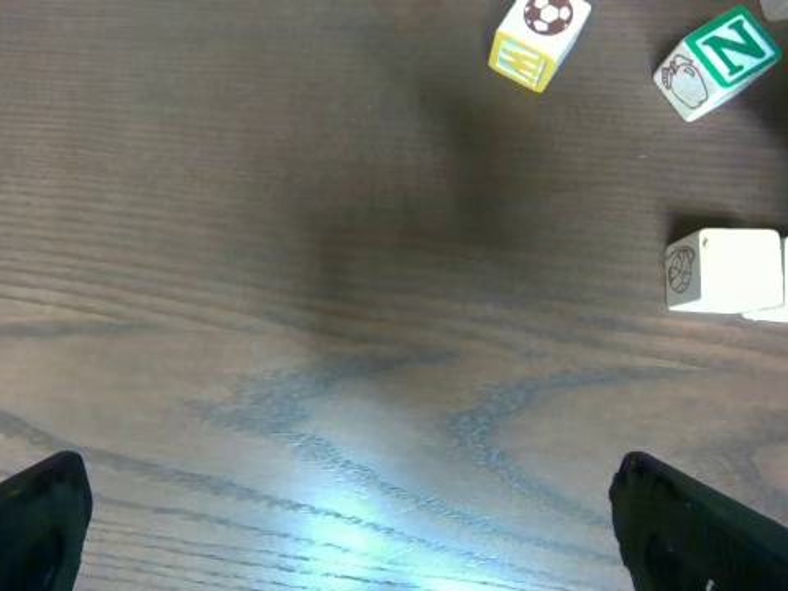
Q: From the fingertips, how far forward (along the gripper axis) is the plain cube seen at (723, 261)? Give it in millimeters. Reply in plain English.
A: That'd be 122 millimetres.
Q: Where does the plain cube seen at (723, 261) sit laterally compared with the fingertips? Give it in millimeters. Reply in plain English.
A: From here, 149 millimetres to the right.
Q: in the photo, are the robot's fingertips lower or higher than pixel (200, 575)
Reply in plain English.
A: The robot's fingertips are higher in the photo.
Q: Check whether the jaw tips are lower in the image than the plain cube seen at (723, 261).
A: Yes.
